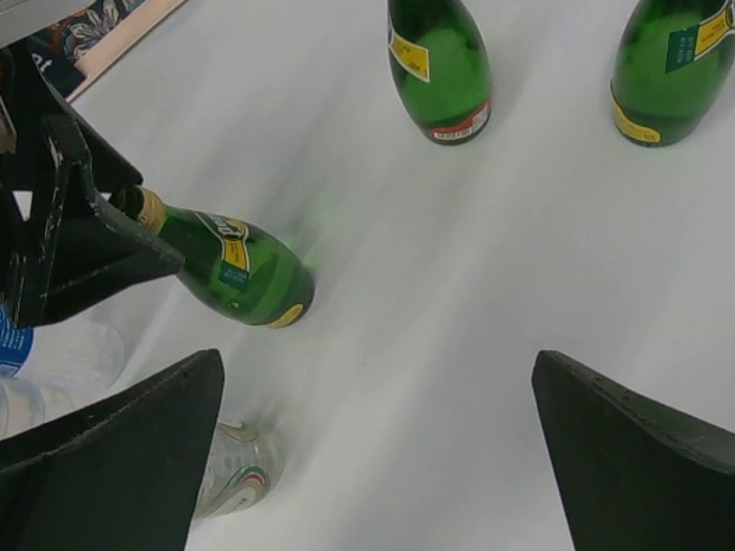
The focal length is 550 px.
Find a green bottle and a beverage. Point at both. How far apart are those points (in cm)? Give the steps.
Green bottle: pixel (679, 39), depth ~ 29.7 cm
Beverage: pixel (240, 269), depth ~ 35.1 cm
Difference across the image ~ 28.3 cm
Depth difference = 35.1 - 29.7 = 5.4 cm
Straight-line distance = sqrt(difference across the image**2 + depth difference**2) = sqrt(28.3**2 + 5.4**2) = 28.8 cm
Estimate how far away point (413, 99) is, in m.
0.39
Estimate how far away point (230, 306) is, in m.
0.37
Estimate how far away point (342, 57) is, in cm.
50.0
